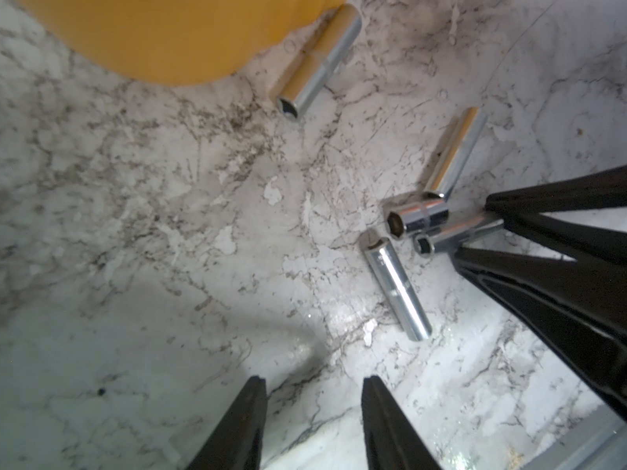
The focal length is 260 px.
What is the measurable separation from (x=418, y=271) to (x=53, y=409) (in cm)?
14.2

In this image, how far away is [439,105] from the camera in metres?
0.127

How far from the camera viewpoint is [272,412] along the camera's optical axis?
10.2cm

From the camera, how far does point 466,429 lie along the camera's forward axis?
0.137 meters

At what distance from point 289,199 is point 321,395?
7.7cm

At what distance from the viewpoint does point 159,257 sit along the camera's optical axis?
0.088 meters

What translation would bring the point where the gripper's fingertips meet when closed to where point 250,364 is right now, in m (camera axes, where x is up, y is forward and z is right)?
(0.006, 0.005, -0.022)

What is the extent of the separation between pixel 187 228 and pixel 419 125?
0.355ft

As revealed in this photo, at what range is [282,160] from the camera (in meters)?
0.102

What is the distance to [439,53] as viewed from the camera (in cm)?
12.6

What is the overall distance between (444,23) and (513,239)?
10.8 cm

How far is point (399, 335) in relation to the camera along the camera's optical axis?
12.1 cm

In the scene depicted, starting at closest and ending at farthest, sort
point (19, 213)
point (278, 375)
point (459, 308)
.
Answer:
point (19, 213) < point (278, 375) < point (459, 308)

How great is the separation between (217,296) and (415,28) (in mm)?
138

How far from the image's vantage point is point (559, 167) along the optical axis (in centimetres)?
15.7

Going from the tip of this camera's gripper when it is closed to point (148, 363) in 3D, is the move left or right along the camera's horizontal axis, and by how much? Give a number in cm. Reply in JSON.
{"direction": "left", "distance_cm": 5.4}

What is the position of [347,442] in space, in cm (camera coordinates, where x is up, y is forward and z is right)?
(-8.5, 11.3, 1.4)

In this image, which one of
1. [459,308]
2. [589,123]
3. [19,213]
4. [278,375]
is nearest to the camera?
[19,213]

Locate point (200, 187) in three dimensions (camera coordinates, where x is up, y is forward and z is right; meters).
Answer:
(0.016, 0.092, -0.040)

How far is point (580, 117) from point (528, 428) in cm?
17.7

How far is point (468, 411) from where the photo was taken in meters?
0.137

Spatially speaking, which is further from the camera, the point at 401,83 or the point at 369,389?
the point at 401,83

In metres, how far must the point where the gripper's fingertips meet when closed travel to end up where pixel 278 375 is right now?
0.015

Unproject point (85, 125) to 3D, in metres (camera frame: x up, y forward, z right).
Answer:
(0.032, 0.081, -0.071)

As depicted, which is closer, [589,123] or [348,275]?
[348,275]

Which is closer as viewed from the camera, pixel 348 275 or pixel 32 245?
pixel 32 245

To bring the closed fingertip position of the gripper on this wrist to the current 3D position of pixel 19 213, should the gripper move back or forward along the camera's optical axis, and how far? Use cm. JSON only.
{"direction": "back", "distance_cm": 1.9}
